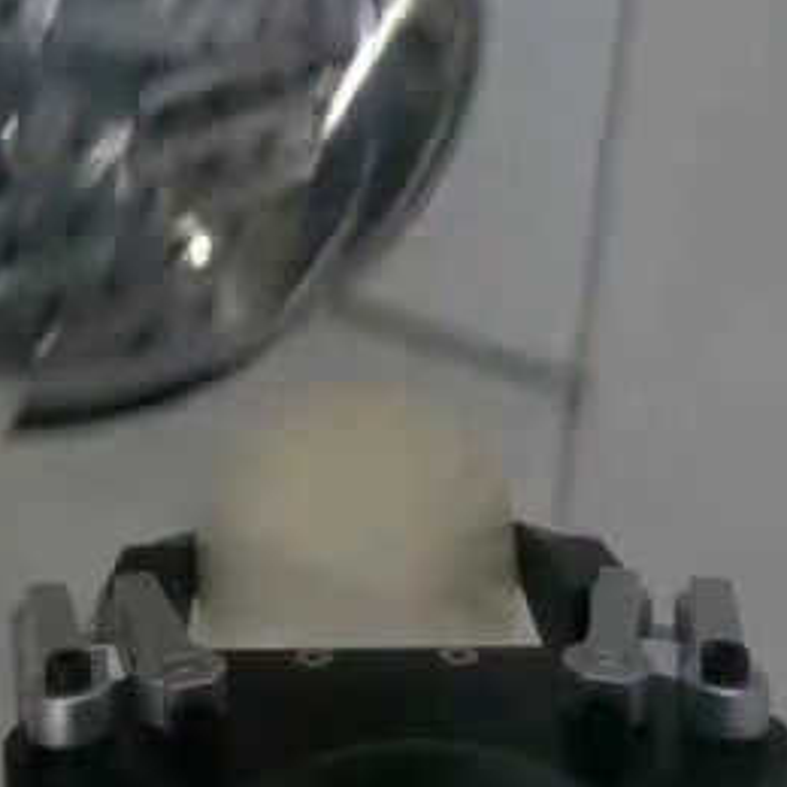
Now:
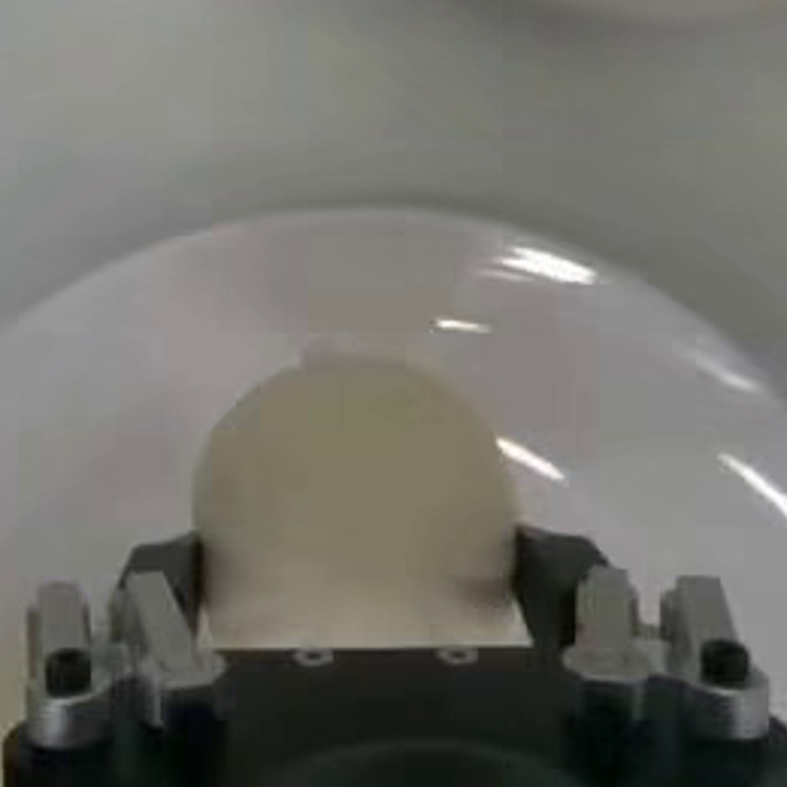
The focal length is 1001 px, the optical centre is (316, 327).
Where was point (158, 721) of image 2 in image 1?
on the gripper
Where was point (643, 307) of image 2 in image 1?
out of view
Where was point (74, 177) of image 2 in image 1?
out of view
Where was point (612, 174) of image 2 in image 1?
out of view
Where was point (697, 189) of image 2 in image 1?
out of view
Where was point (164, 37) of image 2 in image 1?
out of view
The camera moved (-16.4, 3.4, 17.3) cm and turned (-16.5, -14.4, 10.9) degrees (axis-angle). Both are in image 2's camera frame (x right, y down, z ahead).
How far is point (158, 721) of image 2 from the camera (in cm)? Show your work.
In image 1: it moves with the camera, so can't triangulate
Estimated depth ≈ 14.7 cm
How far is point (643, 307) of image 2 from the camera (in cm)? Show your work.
In image 1: out of view, so can't triangulate
Estimated depth ≈ 26.8 cm
